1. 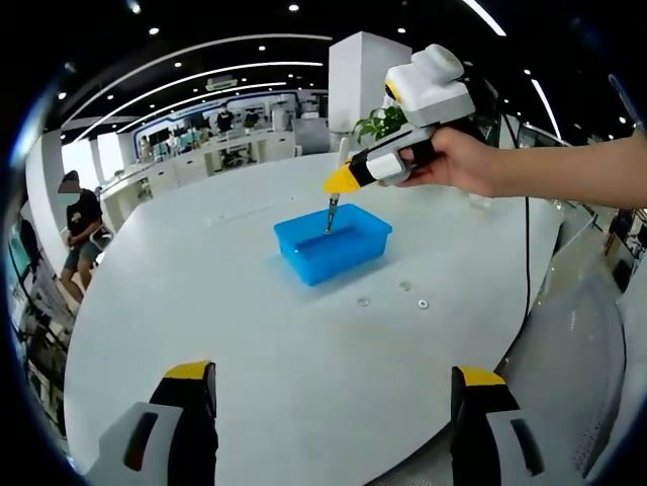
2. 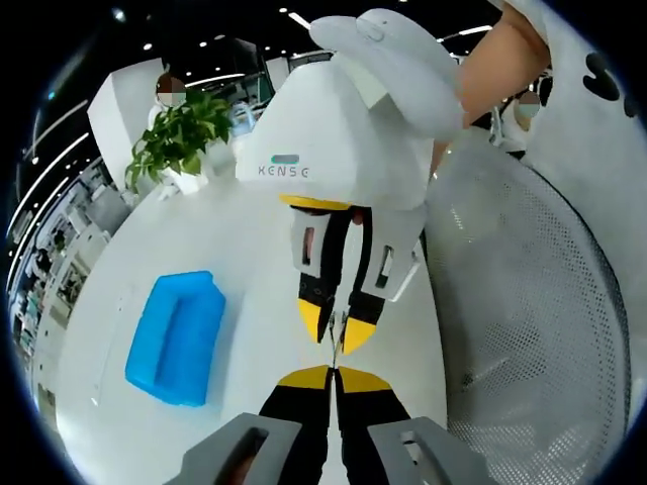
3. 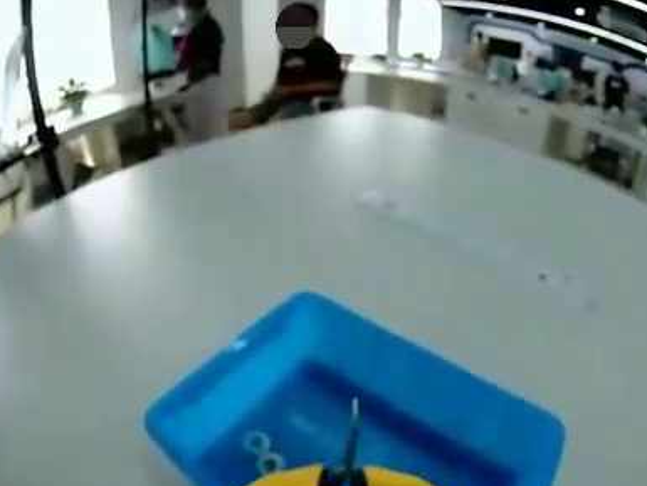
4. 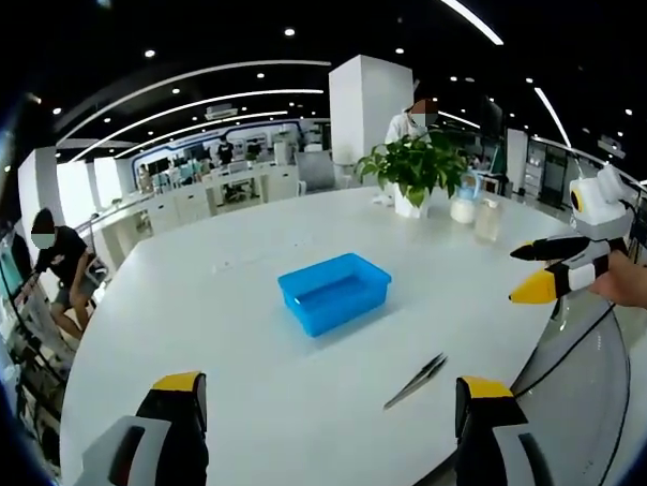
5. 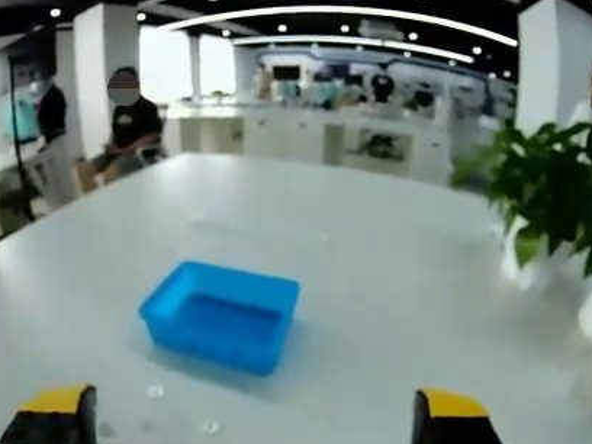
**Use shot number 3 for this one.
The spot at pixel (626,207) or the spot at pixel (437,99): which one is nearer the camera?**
spot at pixel (626,207)

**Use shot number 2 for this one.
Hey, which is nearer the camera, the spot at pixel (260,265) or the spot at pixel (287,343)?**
spot at pixel (287,343)

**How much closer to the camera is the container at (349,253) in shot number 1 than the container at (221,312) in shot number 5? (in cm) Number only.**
6.9

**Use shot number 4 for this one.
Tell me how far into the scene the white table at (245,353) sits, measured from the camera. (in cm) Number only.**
30.8

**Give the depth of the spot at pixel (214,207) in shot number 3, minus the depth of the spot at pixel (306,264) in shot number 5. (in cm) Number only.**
-7.8

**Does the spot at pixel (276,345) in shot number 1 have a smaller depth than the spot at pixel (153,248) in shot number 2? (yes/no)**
Yes

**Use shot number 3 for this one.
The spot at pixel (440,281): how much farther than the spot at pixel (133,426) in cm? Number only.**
12.8

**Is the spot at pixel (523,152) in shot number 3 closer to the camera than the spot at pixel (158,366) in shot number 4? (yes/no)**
No

